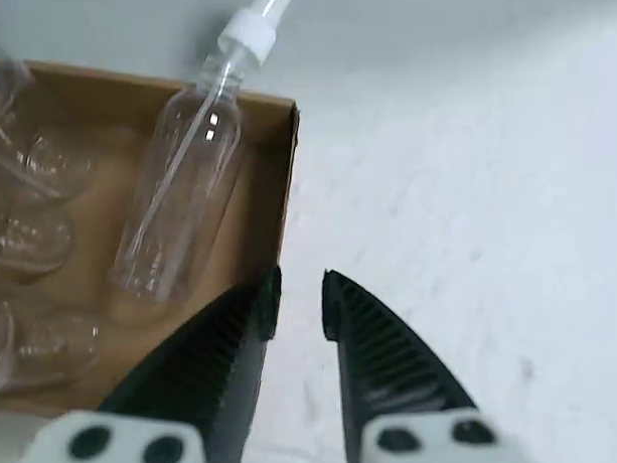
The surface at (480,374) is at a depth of 10in.
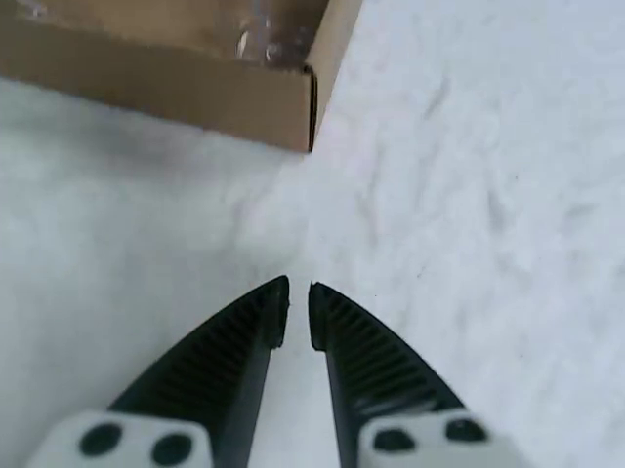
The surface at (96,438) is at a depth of 3in.
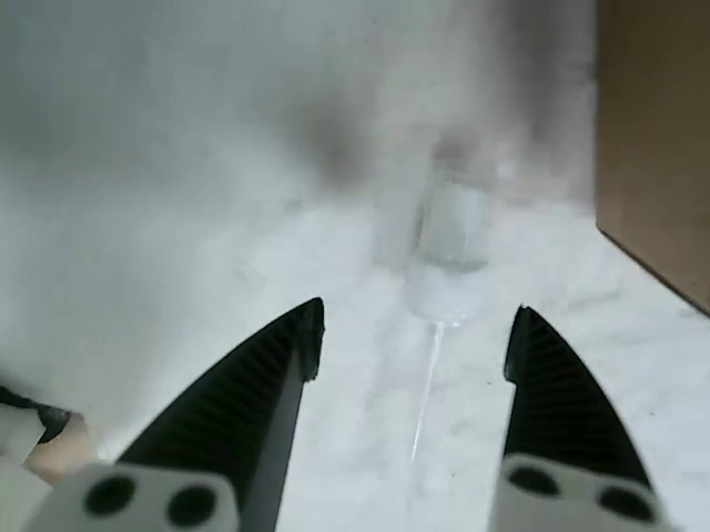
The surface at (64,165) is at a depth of 6in.
